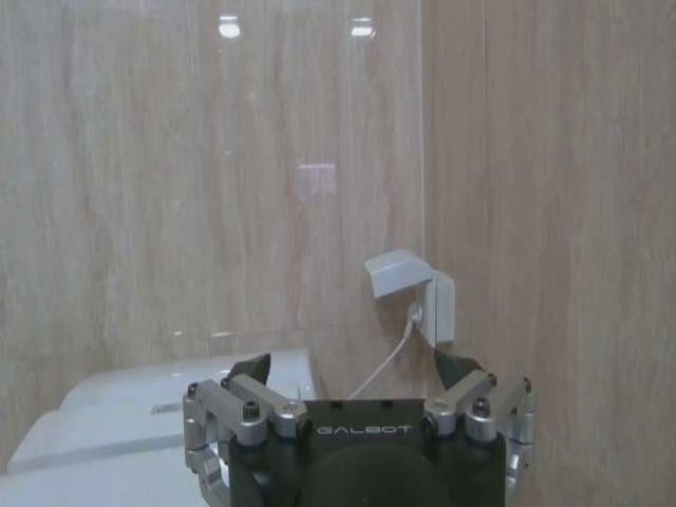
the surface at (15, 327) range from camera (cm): 57.8
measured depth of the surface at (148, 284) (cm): 59.7
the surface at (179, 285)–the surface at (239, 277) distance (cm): 10.7
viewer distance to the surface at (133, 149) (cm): 59.7
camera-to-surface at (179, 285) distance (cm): 60.1
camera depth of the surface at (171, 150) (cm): 60.2
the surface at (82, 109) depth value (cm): 58.9
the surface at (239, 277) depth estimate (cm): 60.9
